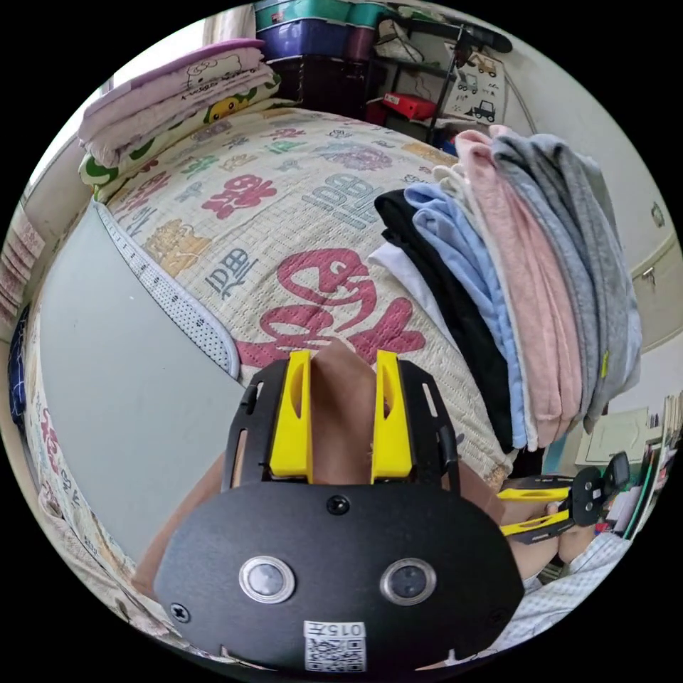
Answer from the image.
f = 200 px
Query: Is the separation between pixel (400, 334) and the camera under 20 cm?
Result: No.
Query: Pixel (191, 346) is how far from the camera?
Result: I'd say 24.4 cm.
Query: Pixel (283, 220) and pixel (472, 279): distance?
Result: The distance is about 37.1 cm.
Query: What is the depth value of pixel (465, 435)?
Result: Maybe 27.7 cm.
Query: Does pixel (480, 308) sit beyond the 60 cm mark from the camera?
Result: No.
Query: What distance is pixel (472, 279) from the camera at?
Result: Looks like 26.0 cm.
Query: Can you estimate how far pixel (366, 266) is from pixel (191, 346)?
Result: The distance is about 31.6 cm.
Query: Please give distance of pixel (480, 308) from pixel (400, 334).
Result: It comes to 13.6 cm.
